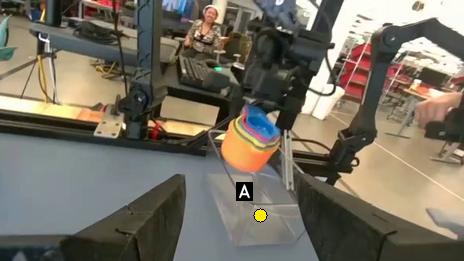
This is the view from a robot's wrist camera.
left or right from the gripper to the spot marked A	right
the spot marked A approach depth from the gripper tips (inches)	7.8
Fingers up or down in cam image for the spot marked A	down
